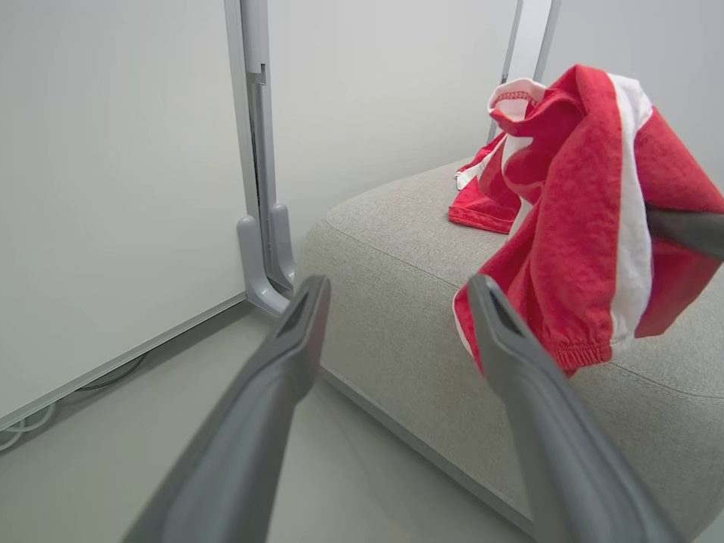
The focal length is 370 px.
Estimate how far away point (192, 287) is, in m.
0.653
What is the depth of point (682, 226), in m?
0.180
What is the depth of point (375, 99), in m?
0.873
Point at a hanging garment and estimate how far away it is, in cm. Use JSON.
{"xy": [585, 212], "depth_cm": 16.8}
